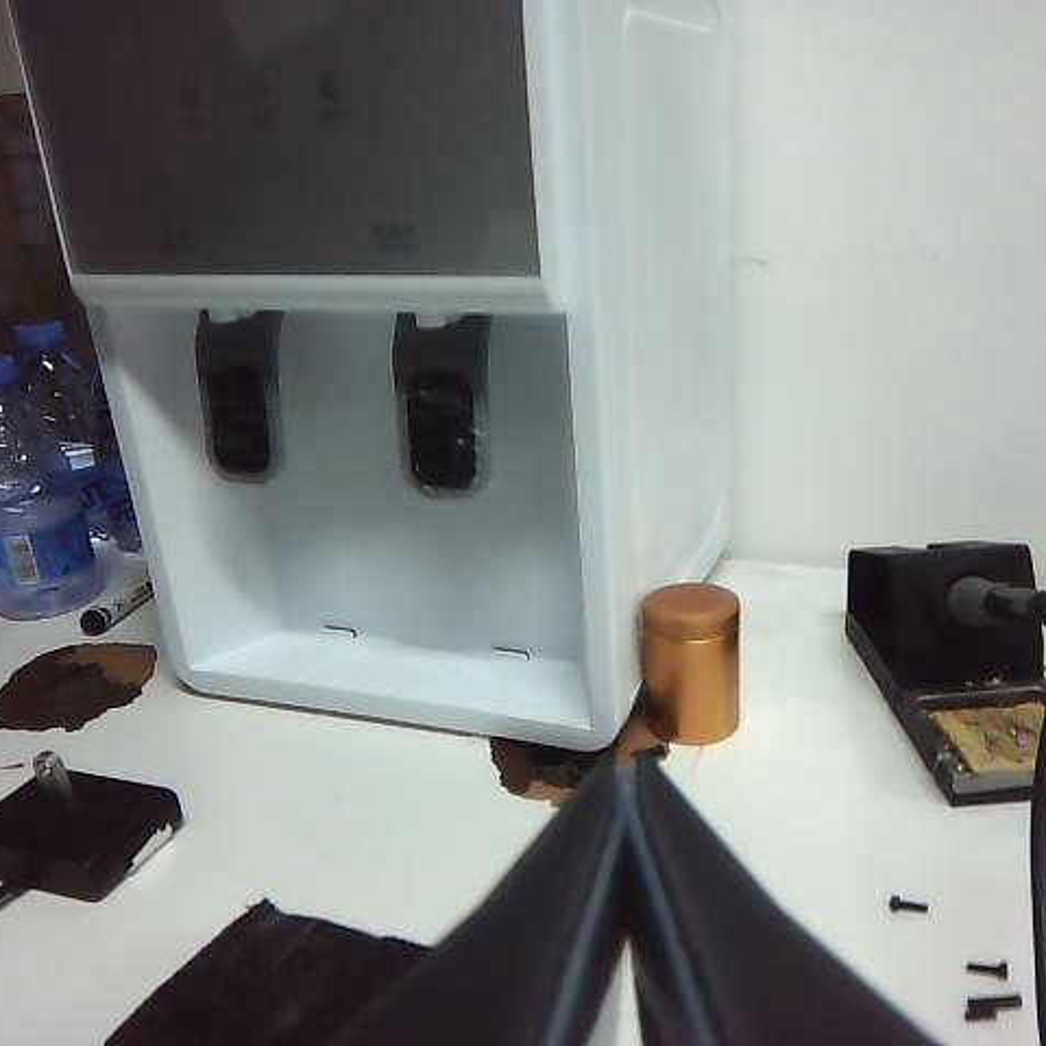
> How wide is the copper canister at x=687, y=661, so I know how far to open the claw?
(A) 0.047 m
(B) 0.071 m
(A)
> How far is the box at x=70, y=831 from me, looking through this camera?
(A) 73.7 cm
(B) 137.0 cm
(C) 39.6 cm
(C)
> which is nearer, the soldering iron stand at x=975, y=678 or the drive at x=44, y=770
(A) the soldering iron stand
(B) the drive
(B)
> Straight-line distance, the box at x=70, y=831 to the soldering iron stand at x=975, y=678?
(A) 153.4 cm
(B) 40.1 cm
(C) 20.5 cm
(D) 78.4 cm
(B)
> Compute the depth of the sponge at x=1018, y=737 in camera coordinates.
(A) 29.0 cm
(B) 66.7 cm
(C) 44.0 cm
(C)
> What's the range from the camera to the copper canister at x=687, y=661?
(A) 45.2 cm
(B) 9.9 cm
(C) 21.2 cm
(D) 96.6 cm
(A)
